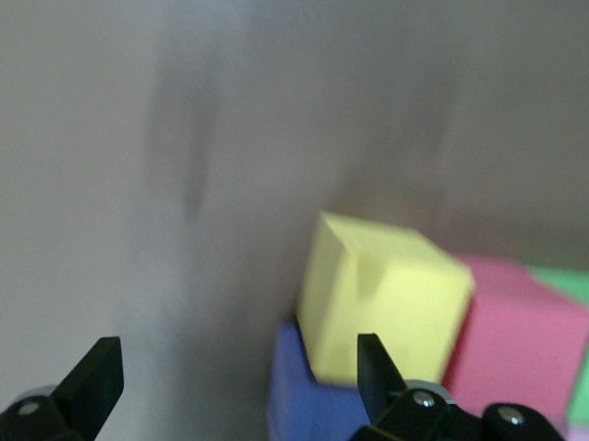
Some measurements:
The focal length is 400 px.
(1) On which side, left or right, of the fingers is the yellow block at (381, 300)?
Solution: right
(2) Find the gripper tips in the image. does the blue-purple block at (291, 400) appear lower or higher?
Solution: lower
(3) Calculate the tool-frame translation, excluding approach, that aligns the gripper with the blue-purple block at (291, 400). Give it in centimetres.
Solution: 2.1 right / 3.1 down
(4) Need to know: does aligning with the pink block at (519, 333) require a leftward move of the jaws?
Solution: no
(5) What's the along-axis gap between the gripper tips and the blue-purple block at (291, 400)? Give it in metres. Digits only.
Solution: 0.006
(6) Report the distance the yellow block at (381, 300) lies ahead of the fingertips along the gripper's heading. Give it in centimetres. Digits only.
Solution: 0.9
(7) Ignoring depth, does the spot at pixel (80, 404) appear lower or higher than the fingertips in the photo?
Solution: lower
